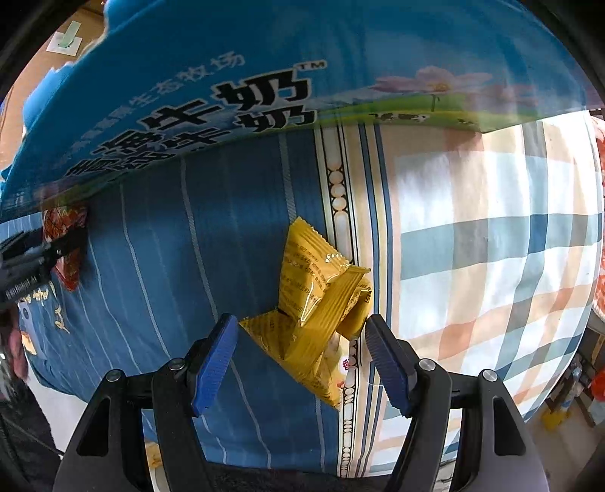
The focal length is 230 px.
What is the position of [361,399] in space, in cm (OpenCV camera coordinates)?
(5.6, 13.1, 18.2)

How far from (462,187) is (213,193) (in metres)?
0.174

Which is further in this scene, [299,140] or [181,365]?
[299,140]

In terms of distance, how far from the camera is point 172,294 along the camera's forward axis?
17.1 centimetres

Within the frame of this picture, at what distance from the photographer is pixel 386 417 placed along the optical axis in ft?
0.617

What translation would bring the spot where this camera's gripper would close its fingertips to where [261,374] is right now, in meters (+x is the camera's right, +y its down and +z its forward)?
(-0.035, 0.065, 0.052)

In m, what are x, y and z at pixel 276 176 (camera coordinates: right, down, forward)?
(-0.016, -0.051, 0.141)

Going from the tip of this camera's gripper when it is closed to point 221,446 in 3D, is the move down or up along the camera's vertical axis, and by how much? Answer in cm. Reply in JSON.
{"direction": "down", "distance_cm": 22.0}

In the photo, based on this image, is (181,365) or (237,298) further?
(237,298)

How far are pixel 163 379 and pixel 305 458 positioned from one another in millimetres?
272

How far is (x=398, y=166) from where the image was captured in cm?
13.1

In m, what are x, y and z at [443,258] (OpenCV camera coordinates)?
(0.103, 0.000, 0.144)

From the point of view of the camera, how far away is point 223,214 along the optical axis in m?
0.150

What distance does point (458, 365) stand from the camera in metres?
0.169

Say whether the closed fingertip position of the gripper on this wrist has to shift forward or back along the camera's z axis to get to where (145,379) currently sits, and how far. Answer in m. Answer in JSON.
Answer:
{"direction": "back", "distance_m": 0.063}

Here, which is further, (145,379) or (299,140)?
(299,140)

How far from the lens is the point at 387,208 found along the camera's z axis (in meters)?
0.140

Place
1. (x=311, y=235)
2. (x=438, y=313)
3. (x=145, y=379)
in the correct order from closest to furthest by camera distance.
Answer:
(x=145, y=379) → (x=311, y=235) → (x=438, y=313)

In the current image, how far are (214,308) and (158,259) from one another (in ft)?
0.205

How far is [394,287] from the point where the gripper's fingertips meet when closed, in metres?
0.071

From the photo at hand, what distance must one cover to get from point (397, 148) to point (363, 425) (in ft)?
0.842

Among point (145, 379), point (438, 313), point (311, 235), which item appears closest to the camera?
point (145, 379)

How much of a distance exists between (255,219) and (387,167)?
93 millimetres

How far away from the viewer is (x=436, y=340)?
16.3cm

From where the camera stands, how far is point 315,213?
0.145m

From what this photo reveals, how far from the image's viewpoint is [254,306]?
16.5cm
